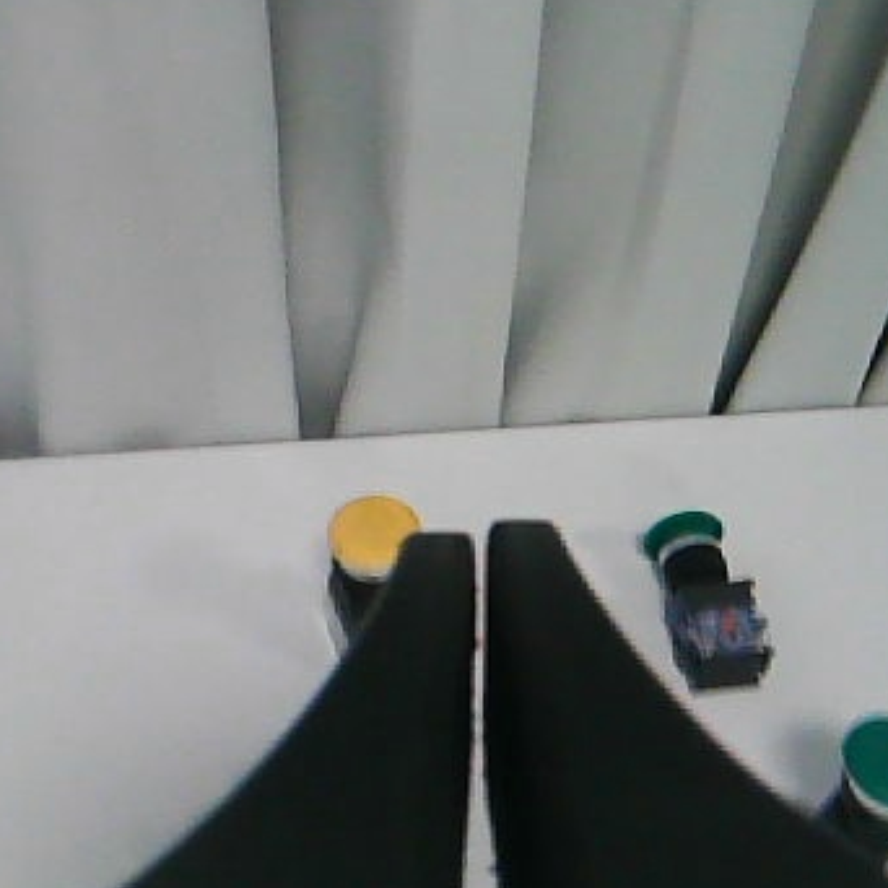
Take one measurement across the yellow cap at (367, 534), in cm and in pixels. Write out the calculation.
Physical size ≈ 3.6 cm
Edges: (344, 570), (393, 497)
Size in pixels = sqrt((393 - 344)^2 + (570 - 497)^2) = 88 px
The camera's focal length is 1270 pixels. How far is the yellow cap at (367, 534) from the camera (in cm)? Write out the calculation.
Distance from the camera = focal length * physical size / size in pixels = 1270 * 3.6 / 88 = 52.0 cm
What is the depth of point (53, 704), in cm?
53.4
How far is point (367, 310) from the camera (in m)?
0.604
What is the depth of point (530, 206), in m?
0.603
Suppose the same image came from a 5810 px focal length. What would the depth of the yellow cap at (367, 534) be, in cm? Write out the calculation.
Distance from the camera = focal length * physical size / size in pixels = 5810 * 3.6 / 88 = 237.7 cm
